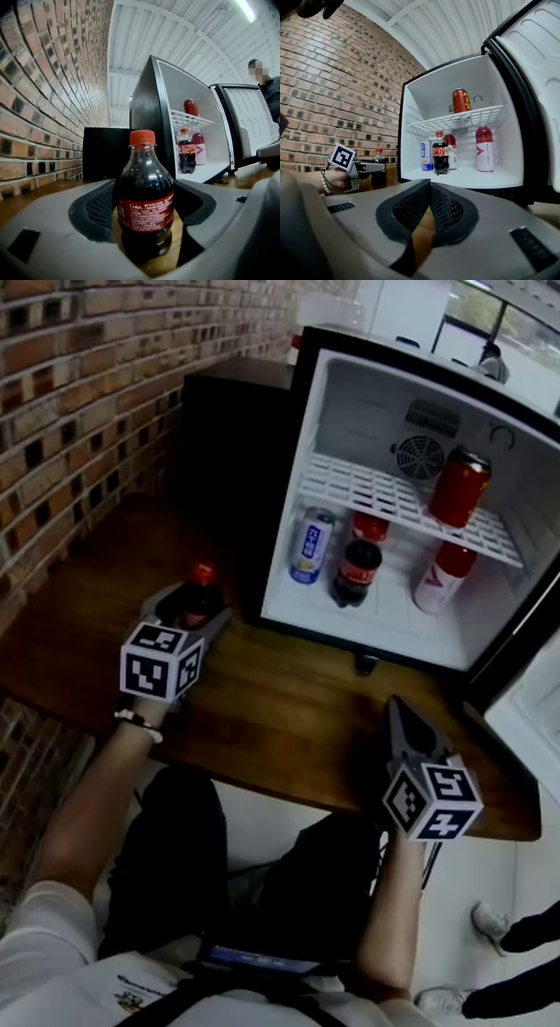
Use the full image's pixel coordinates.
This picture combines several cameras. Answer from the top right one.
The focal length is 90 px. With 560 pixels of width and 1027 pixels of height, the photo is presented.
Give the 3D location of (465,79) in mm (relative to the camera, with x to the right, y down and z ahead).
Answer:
(192, -266, 291)

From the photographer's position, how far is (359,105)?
1.864 feet

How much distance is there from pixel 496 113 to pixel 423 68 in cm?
162.0

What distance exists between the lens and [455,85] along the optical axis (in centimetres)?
34.0

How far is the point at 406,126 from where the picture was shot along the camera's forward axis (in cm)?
35.8

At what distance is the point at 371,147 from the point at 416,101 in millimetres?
484

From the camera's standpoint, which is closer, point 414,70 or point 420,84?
point 420,84

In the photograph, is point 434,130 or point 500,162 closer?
point 500,162

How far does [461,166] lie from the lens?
0.36 meters

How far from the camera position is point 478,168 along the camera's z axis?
0.860 feet

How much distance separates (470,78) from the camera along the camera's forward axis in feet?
0.92

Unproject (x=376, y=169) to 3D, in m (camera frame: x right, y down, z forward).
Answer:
(-0.156, 0.103, 0.288)

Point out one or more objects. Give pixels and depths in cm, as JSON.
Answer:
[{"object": "held bottle", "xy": [379, 174], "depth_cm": 31.3}]

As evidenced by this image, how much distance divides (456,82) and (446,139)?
269 millimetres

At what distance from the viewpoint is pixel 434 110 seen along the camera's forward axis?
1.649 feet

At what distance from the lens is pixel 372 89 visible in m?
0.65

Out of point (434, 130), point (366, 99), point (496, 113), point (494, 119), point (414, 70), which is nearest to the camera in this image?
point (496, 113)

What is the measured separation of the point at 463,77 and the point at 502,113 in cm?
22.2
